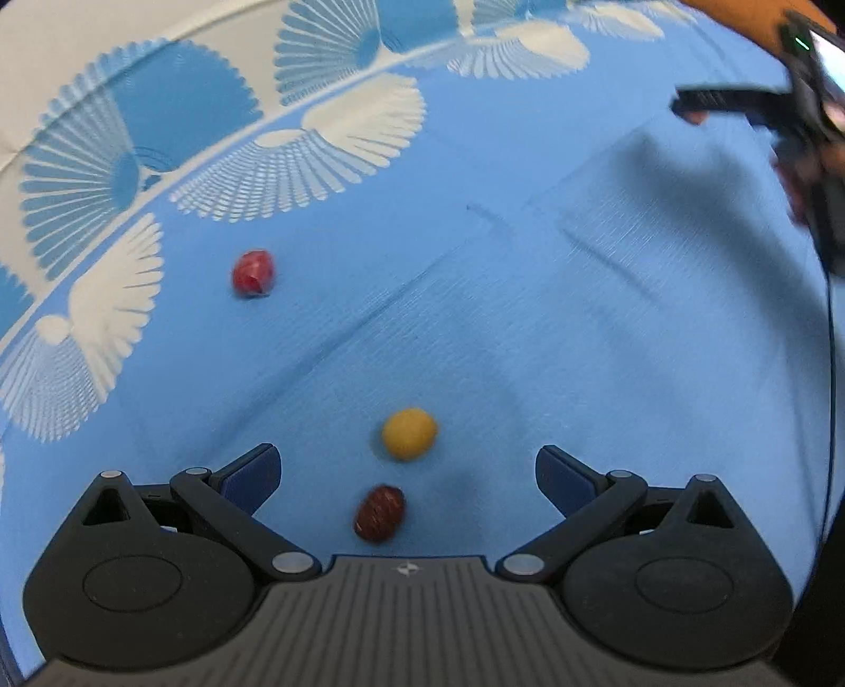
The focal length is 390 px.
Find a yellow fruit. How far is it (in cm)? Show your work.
Position in the image: (410, 434)
Edge pixels: (385, 446), (435, 421)
Size in pixels = sqrt((435 - 385)^2 + (446 - 421)^2) = 56 px
Physical size ≈ 2.8 cm
Distance = focal length * physical size / size in pixels = 390 * 2.8 / 56 = 19.5 cm
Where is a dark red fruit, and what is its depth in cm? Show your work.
Position in the image: (379, 513)
Edge pixels: (361, 501), (400, 527)
Size in pixels = sqrt((400 - 361)^2 + (527 - 501)^2) = 47 px
Physical size ≈ 2.2 cm
Distance = focal length * physical size / size in pixels = 390 * 2.2 / 47 = 18.3 cm
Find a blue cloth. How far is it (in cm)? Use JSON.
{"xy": [528, 344], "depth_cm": 21.4}
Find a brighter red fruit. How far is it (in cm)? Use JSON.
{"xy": [254, 274], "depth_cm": 23.8}
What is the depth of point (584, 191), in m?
0.259
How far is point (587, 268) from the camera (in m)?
0.230
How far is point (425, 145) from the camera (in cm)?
29.8
